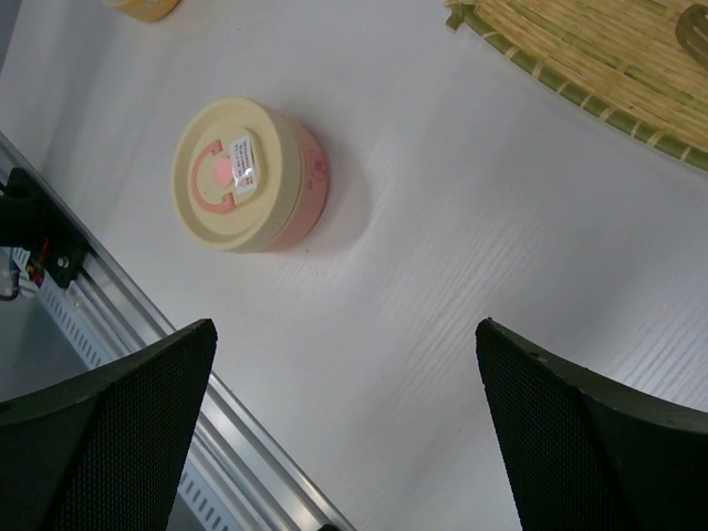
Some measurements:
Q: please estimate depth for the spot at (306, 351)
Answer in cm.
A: Roughly 36.4 cm.
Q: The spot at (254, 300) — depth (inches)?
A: Around 15.4 in.
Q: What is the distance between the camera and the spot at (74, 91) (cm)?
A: It's roughly 53.4 cm from the lens.
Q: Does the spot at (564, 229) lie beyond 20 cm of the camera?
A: yes
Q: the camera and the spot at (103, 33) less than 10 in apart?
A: no
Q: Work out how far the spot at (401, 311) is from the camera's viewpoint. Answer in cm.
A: Roughly 32.3 cm from the viewpoint.
